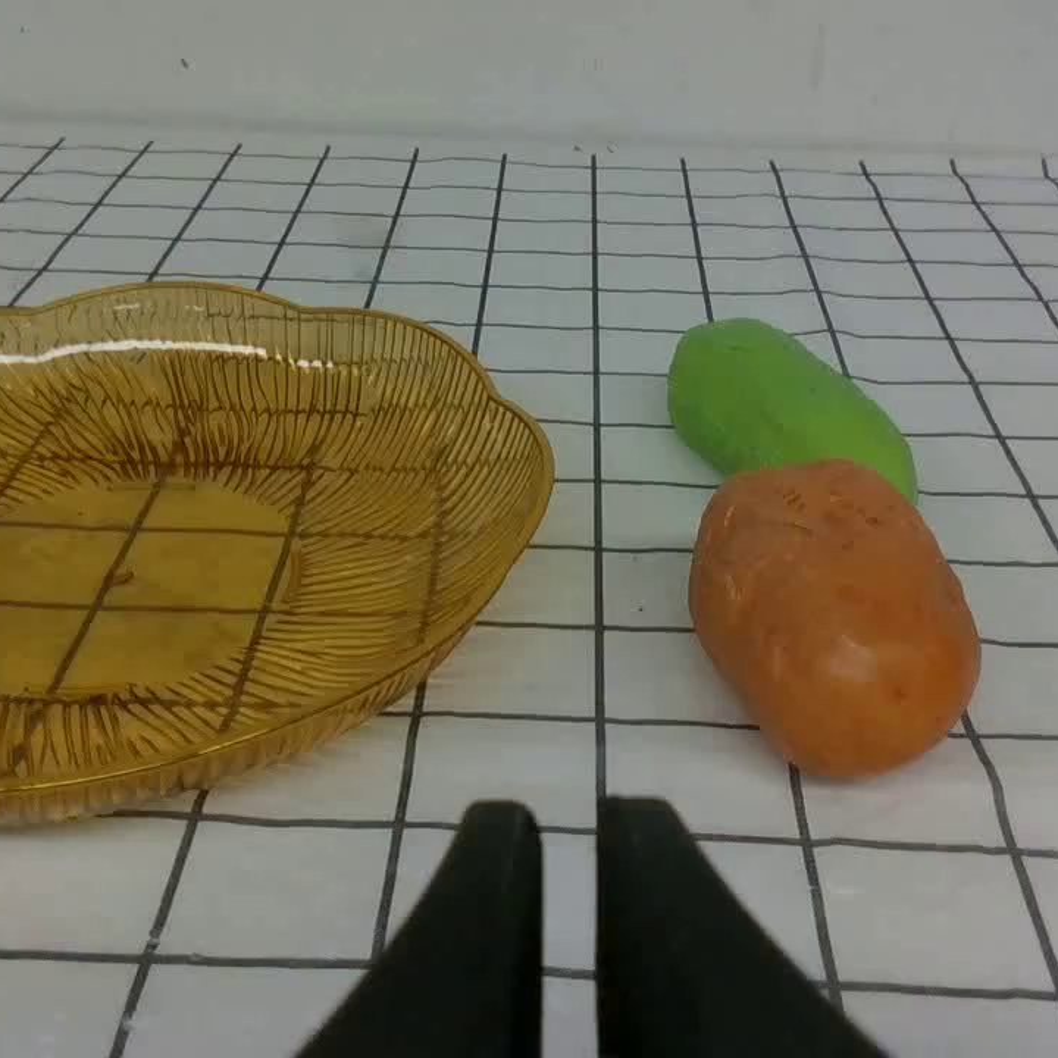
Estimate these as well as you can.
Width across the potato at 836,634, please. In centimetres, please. 6.2 centimetres
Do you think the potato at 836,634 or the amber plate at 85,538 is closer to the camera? The potato
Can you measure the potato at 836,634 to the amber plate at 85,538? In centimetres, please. 23.5 centimetres
